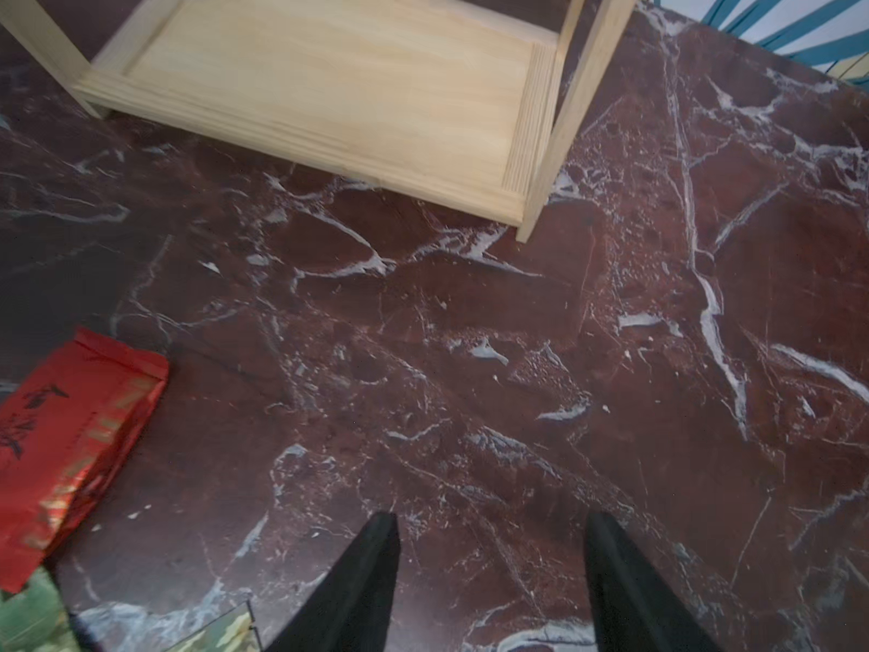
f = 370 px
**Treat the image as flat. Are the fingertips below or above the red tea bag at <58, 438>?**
below

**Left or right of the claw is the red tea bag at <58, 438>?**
left

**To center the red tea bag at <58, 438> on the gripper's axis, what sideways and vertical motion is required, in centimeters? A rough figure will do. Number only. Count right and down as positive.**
(-21, 4)

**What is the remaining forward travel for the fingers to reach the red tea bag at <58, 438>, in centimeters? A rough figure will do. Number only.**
7

